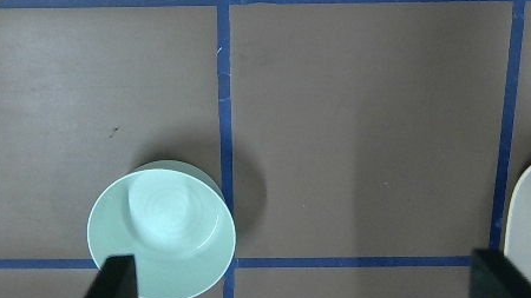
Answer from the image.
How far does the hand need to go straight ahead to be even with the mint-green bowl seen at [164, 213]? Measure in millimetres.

321mm

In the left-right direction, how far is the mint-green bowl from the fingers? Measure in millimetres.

100mm left

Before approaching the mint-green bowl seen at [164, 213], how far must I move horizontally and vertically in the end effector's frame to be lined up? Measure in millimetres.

100mm left and 107mm down

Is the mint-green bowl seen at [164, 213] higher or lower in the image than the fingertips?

higher

